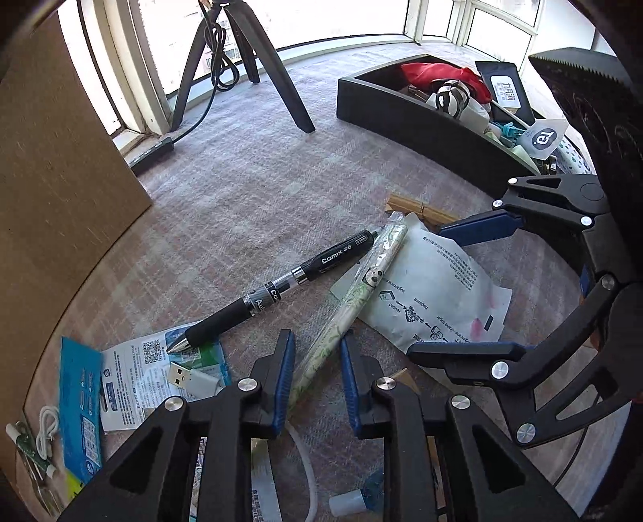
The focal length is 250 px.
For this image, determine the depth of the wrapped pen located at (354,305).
11.8 centimetres.
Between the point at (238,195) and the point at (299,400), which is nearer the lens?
The point at (299,400).
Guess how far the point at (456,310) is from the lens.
11.8 centimetres.
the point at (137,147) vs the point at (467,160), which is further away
The point at (137,147).
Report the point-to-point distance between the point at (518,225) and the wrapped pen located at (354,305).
10.8 centimetres.
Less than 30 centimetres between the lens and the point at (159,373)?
Yes.
